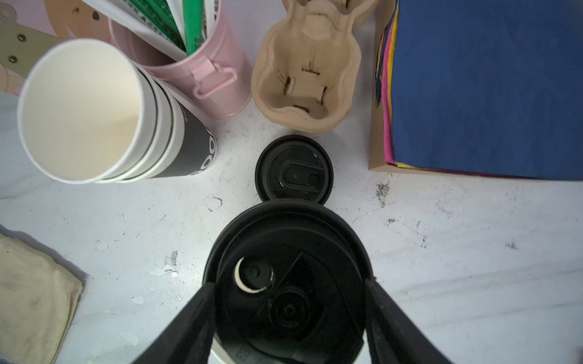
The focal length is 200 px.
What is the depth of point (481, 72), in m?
0.203
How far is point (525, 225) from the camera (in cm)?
24.1
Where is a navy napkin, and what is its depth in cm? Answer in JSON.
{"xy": [486, 88], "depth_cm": 20.1}
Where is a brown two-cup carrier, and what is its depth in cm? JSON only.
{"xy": [307, 79], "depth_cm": 25.2}
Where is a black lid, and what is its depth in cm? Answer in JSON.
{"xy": [289, 284], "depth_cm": 9.5}
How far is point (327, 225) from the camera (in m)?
0.103
